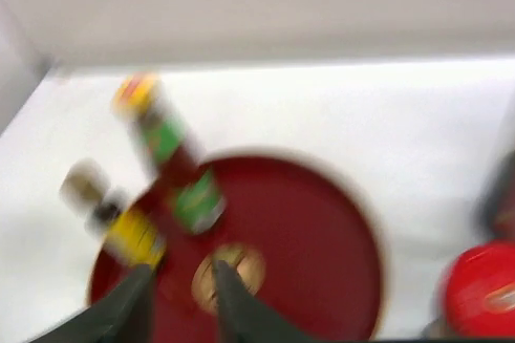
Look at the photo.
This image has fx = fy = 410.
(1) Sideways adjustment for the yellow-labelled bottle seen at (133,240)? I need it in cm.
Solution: Estimate: 5.6 cm left.
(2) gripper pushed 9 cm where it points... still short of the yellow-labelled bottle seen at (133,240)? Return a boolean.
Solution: True
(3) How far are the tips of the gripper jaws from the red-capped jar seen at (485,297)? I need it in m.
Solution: Roughly 0.168 m.
